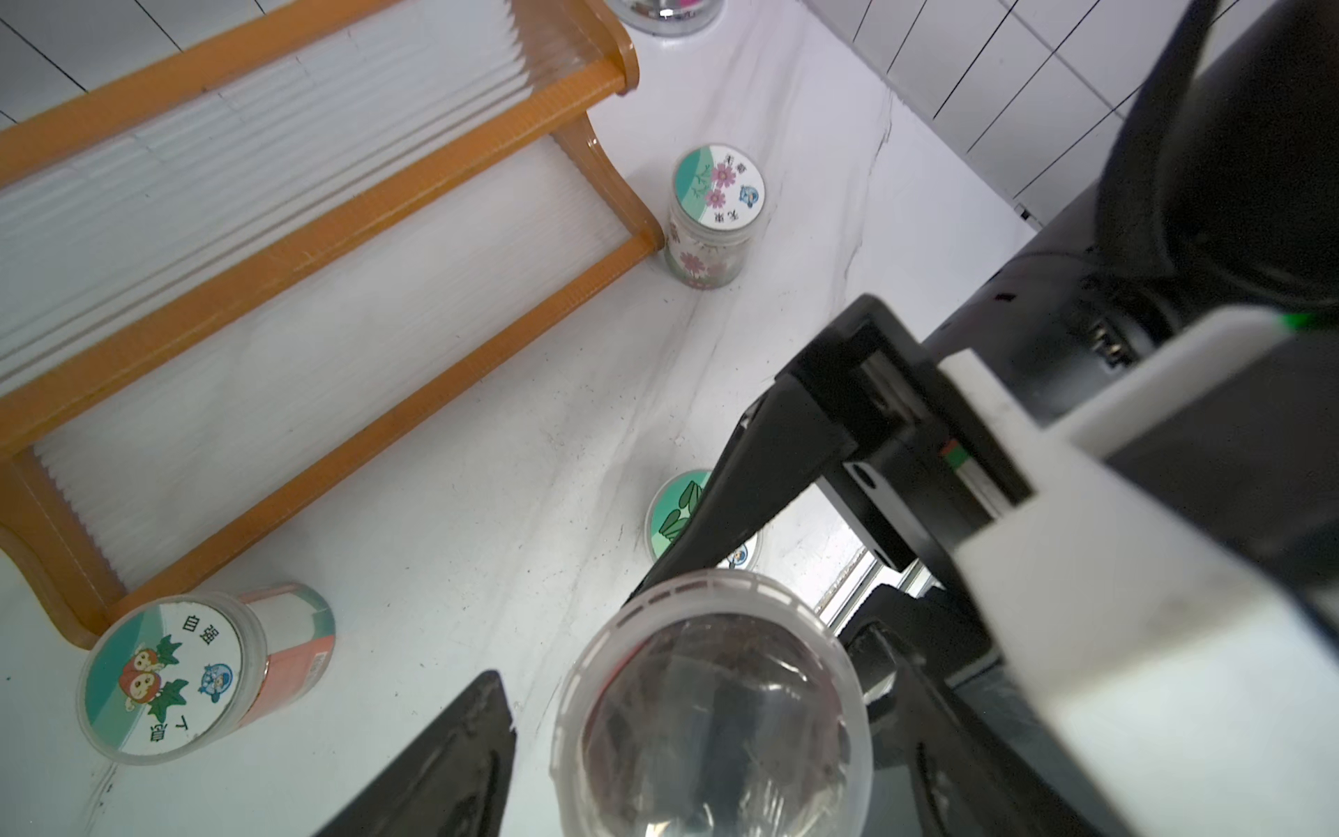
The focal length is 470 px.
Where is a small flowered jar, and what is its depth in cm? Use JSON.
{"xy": [718, 199], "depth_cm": 37.6}
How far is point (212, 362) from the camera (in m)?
0.371
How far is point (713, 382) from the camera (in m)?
0.435
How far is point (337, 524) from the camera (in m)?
0.363
